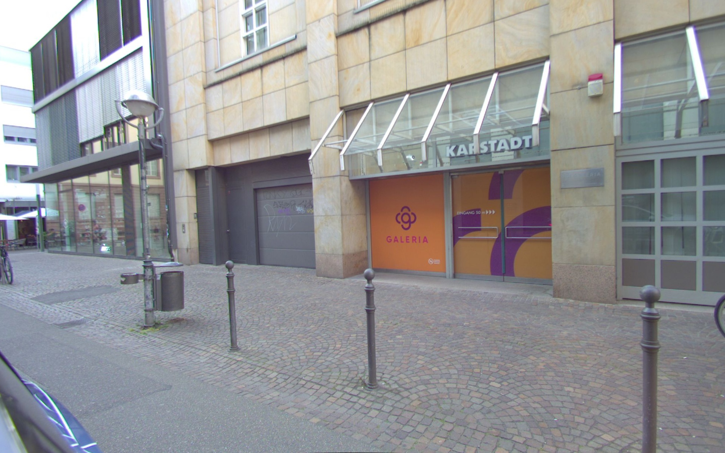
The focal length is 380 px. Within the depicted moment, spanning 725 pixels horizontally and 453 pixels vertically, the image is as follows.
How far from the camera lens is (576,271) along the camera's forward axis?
5969mm

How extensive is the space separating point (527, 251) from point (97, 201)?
118 ft

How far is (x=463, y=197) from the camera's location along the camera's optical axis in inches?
317

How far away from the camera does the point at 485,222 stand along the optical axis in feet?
25.6

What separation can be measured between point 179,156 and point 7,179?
83.2ft

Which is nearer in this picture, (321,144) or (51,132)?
(321,144)

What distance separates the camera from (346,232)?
8800 millimetres

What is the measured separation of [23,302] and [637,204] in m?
12.1

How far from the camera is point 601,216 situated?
5.74m

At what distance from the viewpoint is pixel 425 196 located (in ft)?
28.0

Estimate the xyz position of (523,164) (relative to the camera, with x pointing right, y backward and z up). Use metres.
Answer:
(3.22, -7.27, 1.14)

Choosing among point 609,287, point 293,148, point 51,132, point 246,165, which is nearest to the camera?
point 609,287

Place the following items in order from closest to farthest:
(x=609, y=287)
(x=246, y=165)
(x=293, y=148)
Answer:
(x=609, y=287)
(x=293, y=148)
(x=246, y=165)

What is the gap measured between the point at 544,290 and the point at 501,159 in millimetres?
2419

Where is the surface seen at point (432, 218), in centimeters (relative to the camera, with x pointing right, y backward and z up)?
(170, -845, 16)

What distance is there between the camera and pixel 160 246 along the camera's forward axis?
593 inches

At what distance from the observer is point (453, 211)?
26.5 ft

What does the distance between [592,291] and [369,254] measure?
16.3 ft

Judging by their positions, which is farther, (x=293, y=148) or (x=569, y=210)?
(x=293, y=148)

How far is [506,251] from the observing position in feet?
24.9

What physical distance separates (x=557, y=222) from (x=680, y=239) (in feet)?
5.42

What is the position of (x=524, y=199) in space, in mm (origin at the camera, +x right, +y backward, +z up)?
(3267, -7351, 487)

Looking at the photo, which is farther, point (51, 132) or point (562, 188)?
point (51, 132)
